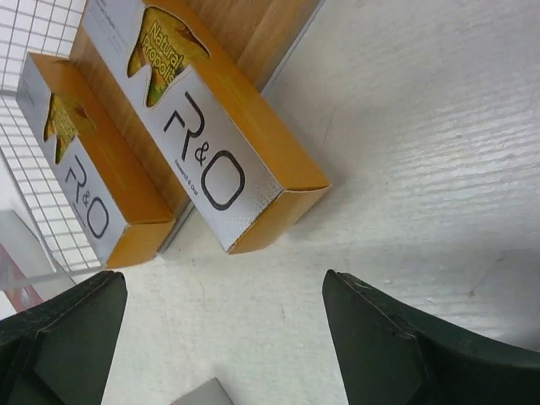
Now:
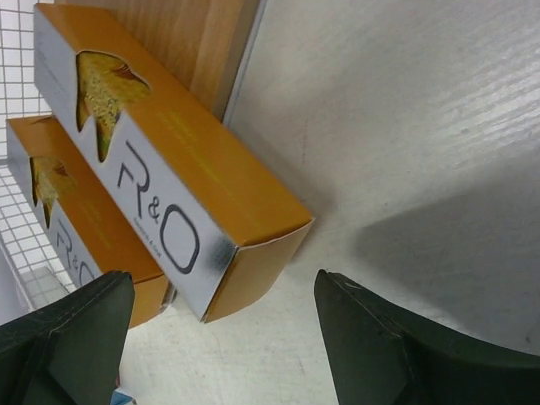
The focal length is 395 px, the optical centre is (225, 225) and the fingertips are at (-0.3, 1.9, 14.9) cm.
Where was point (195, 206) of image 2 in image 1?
[250, 153]
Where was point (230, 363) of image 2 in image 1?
[212, 310]
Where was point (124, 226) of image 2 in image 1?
[138, 172]
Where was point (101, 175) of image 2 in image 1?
[145, 119]
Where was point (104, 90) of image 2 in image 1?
[169, 44]
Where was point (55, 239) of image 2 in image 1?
[65, 174]
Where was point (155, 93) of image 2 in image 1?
[212, 58]
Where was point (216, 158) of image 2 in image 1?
[263, 121]
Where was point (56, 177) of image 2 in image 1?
[76, 117]
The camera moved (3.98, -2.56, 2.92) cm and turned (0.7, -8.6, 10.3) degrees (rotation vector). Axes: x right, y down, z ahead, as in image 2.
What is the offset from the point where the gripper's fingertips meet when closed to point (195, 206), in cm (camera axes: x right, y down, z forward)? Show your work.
In image 1: (250, 153)
Lens distortion: small
Corrected for the turn = (250, 153) rotated by (-0.7, 8.6, -10.3) degrees = (297, 148)
Shift in x = 297 - 195 = 102 px
Pixels from centre = 297 - 225 = 72 px
Depth = (focal length * move right - pixels from centre * move ahead) / shift = (395 * 3.98 - 72 * 2.92) / 102 = (1572.1 - 210.24) / 102 = 1361.86 / 102 = 13.4 cm
Right of the camera = (x - centre x) * depth / focal length = (195 - 225) * 13.4 / 395 = -1.0 cm
Down from the camera = (y - centre y) * depth / focal length = (206 - 225) * 13.4 / 395 = -0.6 cm
Offset = (right, down, depth) - fingertips = (-1.0, -0.6, 13.4) - (-0.3, 1.9, 14.9) = (-0.7, -2.5, -1.5) cm
If I closed now, would that point be between the fingertips? no
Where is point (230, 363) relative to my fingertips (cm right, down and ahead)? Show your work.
In image 1: (212, 310)
Lens distortion: small
Corrected for the turn = (212, 310) rotated by (-0.7, 8.6, -10.3) degrees = (287, 311)
Shift in x = 287 - 230 = 57 px
Pixels from centre = 287 - 225 = 62 px
Depth = (focal length * move right - pixels from centre * move ahead) / shift = (395 * 3.98 - 62 * 2.92) / 57 = (1572.1 - 181.04) / 57 = 1391.06 / 57 = 24.4 cm
Right of the camera = (x - centre x) * depth / focal length = (230 - 225) * 24.4 / 395 = 0.3 cm
Down from the camera = (y - centre y) * depth / focal length = (363 - 225) * 24.4 / 395 = 8.5 cm
Offset = (right, down, depth) - fingertips = (0.3, 8.5, 24.4) - (-0.3, 1.9, 14.9) = (0.6, 6.6, 9.5) cm
If I closed now, would that point be between the fingertips? no
